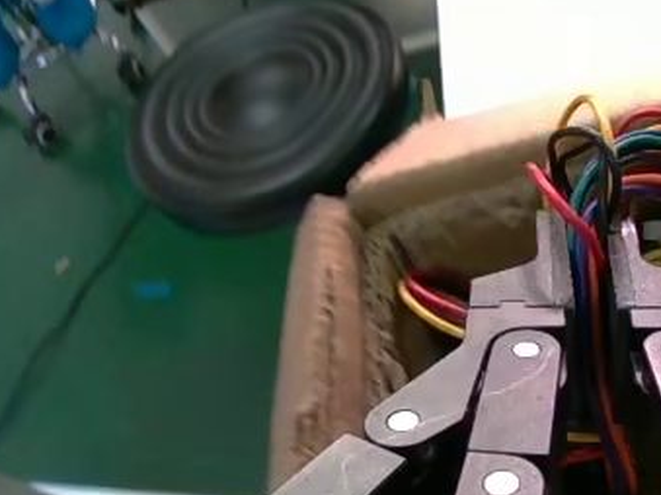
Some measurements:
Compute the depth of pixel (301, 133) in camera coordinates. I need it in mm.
940 mm.

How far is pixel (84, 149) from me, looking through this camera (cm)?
210.3 cm.

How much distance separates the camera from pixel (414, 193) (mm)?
210 mm.

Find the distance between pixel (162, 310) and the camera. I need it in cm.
173.0 cm.

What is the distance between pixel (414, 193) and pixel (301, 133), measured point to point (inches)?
29.1 in.

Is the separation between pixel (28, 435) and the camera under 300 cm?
Yep.

